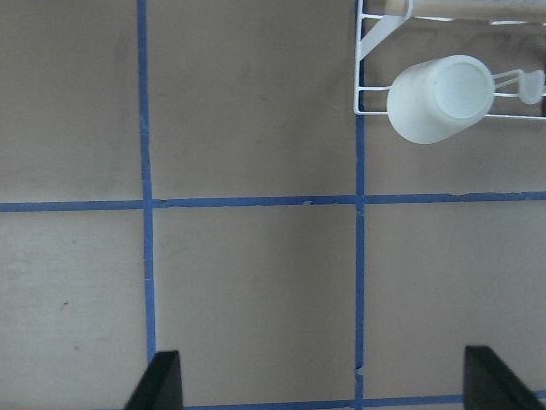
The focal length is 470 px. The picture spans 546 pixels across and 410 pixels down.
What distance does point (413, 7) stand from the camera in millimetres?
334

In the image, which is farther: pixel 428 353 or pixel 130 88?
pixel 428 353

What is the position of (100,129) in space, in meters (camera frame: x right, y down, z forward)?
(-0.188, -0.083, 0.511)

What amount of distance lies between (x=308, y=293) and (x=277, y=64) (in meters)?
0.259

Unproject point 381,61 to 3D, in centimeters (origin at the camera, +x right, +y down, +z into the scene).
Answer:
(12.0, -15.9, 50.9)

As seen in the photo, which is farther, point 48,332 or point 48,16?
point 48,332

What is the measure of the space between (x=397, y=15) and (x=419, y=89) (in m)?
0.062

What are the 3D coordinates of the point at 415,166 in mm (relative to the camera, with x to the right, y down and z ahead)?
(161, -44, 521)

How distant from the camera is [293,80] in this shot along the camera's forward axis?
0.510m

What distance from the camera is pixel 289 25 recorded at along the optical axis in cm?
50.4

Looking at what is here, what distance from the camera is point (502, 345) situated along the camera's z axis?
0.543 m

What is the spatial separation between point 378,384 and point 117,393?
30.0 centimetres

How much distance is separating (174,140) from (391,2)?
0.276 m

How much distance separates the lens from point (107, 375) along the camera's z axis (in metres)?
0.537

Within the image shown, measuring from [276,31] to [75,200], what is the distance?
0.947 ft

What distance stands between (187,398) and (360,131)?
14.26 inches

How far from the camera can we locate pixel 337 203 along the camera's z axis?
52.3cm

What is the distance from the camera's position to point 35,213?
518 mm

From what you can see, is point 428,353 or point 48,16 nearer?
point 48,16

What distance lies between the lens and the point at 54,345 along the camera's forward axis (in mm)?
533

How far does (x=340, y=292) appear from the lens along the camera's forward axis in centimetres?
53.3
